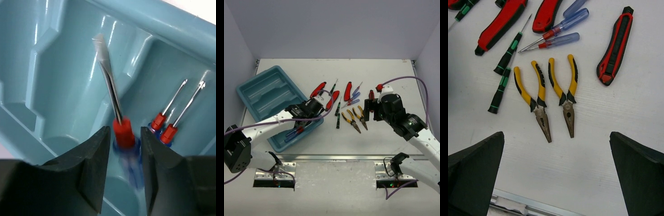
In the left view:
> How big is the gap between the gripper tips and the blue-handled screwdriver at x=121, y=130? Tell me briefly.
From the fingertips, the distance to the blue-handled screwdriver at x=121, y=130 comes to 3 mm.
